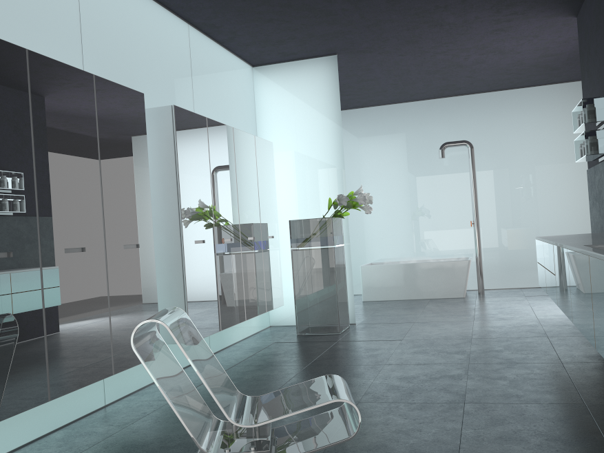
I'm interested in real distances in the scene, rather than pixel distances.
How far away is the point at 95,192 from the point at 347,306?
4.52 m

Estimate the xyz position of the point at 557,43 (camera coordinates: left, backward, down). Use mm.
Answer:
(-3679, -8725, -2633)

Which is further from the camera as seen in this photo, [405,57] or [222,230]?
[405,57]

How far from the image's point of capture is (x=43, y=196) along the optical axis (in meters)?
3.92

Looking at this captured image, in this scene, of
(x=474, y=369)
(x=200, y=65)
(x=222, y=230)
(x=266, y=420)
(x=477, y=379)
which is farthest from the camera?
(x=200, y=65)

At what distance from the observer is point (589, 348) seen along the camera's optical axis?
19.2ft

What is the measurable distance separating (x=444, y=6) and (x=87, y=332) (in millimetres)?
5259

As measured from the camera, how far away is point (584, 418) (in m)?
3.84

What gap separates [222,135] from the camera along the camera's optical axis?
22.0ft

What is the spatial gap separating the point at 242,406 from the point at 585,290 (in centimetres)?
220

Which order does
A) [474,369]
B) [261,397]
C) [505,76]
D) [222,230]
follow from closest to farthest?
[261,397], [474,369], [222,230], [505,76]

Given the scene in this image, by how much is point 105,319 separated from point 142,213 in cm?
99

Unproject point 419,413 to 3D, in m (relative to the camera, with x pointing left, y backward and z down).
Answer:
(-0.81, -4.20, 1.29)

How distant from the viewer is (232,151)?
6.93 meters

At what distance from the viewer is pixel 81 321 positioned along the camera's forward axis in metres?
4.19

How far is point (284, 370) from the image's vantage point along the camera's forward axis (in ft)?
19.4

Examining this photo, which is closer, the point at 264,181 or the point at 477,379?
the point at 477,379

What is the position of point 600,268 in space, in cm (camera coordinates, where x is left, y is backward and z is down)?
(-152, -308, 22)

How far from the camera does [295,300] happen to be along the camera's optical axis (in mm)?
7891

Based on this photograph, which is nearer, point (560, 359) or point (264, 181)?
point (560, 359)

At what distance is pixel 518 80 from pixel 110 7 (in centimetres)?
780

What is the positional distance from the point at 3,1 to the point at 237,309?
12.4ft

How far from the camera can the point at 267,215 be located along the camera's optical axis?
25.9 feet
